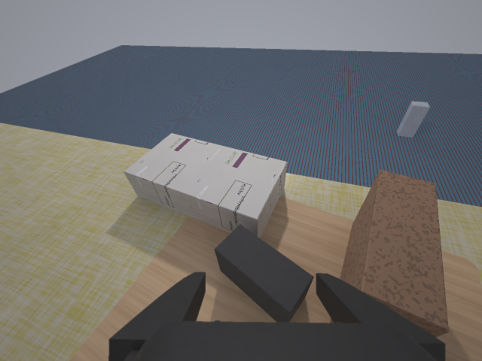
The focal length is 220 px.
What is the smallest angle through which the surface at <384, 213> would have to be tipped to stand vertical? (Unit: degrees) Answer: 90 degrees
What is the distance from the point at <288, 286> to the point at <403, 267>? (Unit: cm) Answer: 7.9 centimeters
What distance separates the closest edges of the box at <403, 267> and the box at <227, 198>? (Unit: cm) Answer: 9.0 centimeters
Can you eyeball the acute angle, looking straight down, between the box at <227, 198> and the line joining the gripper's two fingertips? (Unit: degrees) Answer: 25 degrees
